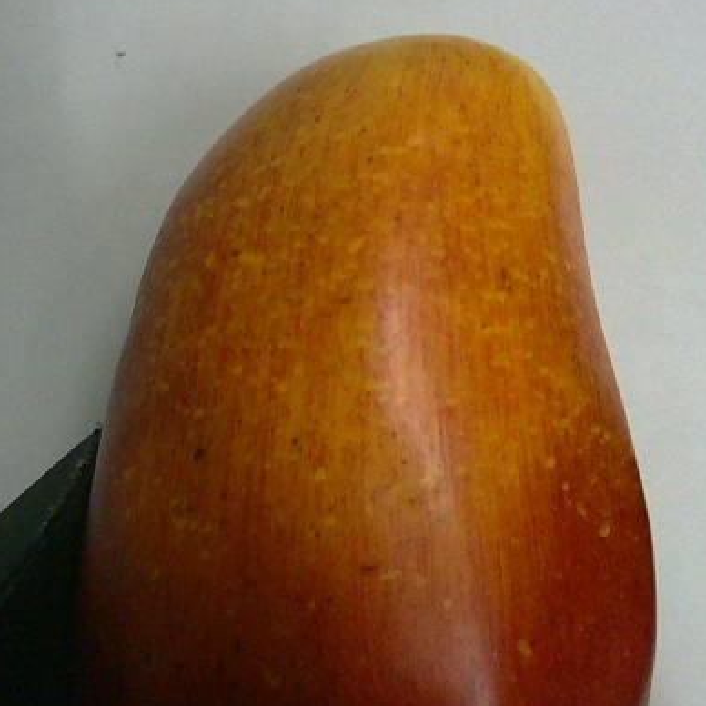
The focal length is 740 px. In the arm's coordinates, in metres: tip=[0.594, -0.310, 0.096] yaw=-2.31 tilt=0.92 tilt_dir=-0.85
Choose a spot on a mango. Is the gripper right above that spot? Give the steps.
Mango: pixel (379, 423)
Going straight down, the gripper lands at: (423, 456)
Error right in the image ~ -0.013 m
Error up in the image ~ -0.004 m
Image right, in the arm's axes = (cos(yaw), sin(yaw)) = (cos(-2.31), sin(-2.31)) = (-0.674, -0.739)
Image up, in the arm's axes = (-sin(yaw), cos(yaw)) = (0.739, -0.674)
Move = error right * image right + error up * image up = -0.013 * (-0.674, -0.739) + (-0.004) * (0.739, -0.674) = (0.006, 0.012) m
New position = tip + move = (0.594, -0.310) + (0.006, 0.012) = (0.600, -0.298) m
Distance to move = sqrt(0.006**2 + 0.012**2) = 0.013 m
Lined up (within 0.02 m)? 0.013 < 0.02, so yes
